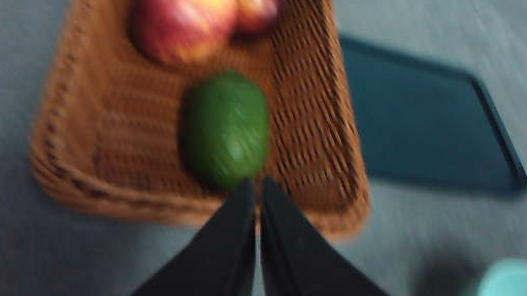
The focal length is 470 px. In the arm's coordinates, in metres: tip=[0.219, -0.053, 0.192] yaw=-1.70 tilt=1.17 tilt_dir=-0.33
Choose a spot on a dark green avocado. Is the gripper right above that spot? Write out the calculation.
Dark green avocado: at (226, 128)
Spot straight below the gripper: below the image
Offset right in the image ≈ 0.029 m
Offset up in the image ≈ 0.107 m
Image right, in the arm's axes = (cos(yaw), sin(yaw)) = (cos(-1.70), sin(-1.70)) = (-0.129, -0.992)
Image up, in the arm's axes = (-sin(yaw), cos(yaw)) = (0.992, -0.129)
Move = offset right · image right + offset up · image up = 0.029 · (-0.129, -0.992) + 0.107 · (0.992, -0.129) = (0.102, -0.043) m
Goal = tip + move = (0.219, -0.053) + (0.102, -0.043) = (0.321, -0.096) m
Distance to move = √(0.102² + (-0.043)²) = 0.111 m
Lined up (within 0.02 m)? 0.111 ≥ 0.02, so no
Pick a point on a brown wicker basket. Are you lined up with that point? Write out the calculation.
Brown wicker basket: at (85, 141)
Spot straight below the gripper: below the image
Offset right in the image ≈ -0.044 m
Offset up in the image ≈ 0.098 m
Image right, in the arm's axes = (cos(yaw), sin(yaw)) = (cos(-1.70), sin(-1.70)) = (-0.129, -0.992)
Image up, in the arm's axes = (-sin(yaw), cos(yaw)) = (0.992, -0.129)
Move = offset right · image right + offset up · image up = -0.044 · (-0.129, -0.992) + 0.098 · (0.992, -0.129) = (0.103, 0.031) m
Goal = tip + move = (0.219, -0.053) + (0.103, 0.031) = (0.322, -0.022) m
Distance to move = √(0.103² + 0.031²) = 0.108 m
Lined up (within 0.02 m)? 0.108 ≥ 0.02, so no
